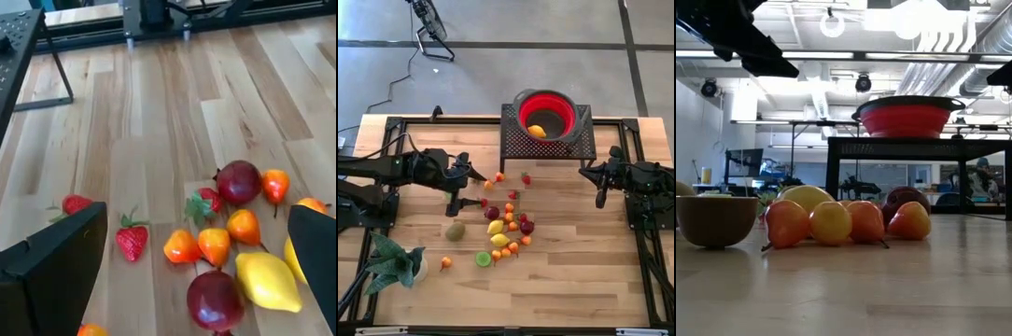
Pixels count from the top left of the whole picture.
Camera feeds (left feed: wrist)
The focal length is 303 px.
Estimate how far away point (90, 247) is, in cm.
8.9
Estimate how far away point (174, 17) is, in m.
0.612
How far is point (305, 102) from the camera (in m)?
0.457
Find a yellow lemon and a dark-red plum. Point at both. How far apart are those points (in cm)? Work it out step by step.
Yellow lemon: at (266, 282), depth ≈ 25.4 cm
Dark-red plum: at (214, 299), depth ≈ 24.5 cm
Difference in the image plane ≈ 4.6 cm
Depth difference = 25.4 - 24.5 = 0.9 cm
Straight-line distance = √(difference in the image plane² + depth difference²) = √(4.6² + 0.9²) = 4.7 cm
